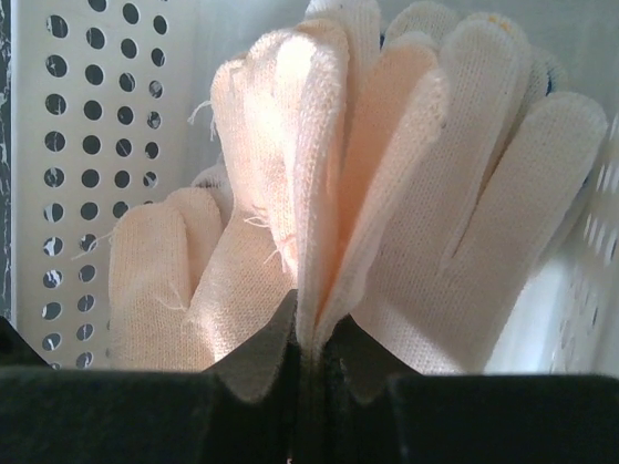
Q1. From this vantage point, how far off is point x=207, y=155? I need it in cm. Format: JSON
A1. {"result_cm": 22.7}

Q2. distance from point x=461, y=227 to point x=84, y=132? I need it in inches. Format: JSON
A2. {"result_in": 6.3}

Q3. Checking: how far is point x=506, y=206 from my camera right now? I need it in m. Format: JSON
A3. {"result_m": 0.125}

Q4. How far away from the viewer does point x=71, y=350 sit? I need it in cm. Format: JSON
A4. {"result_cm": 20.2}

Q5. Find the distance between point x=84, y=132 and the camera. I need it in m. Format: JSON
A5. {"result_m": 0.190}

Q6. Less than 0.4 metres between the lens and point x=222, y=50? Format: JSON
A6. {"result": true}

